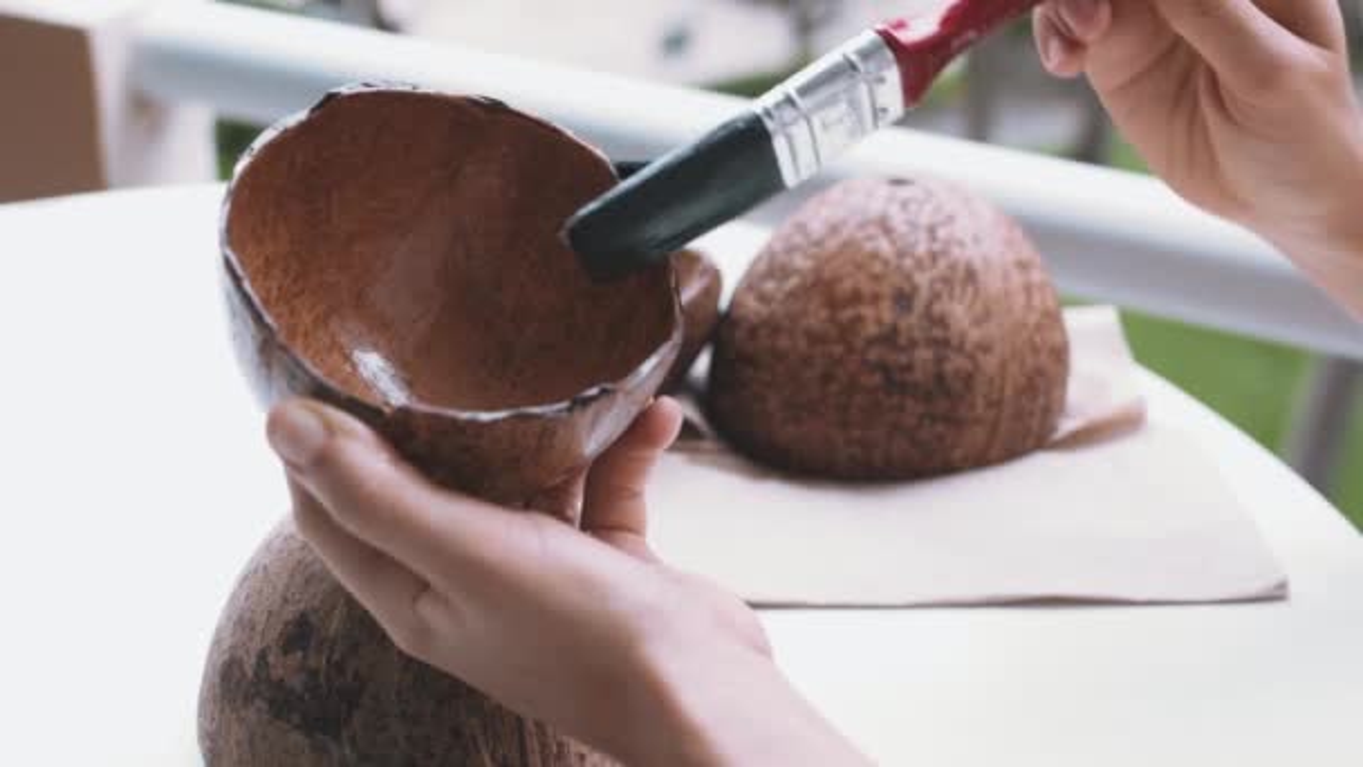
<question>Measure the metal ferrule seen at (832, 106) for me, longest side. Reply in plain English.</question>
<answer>That's around 39mm.</answer>
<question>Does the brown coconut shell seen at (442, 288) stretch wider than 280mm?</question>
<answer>No.</answer>
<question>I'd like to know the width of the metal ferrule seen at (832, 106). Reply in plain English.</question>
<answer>I'd put it at 23mm.</answer>
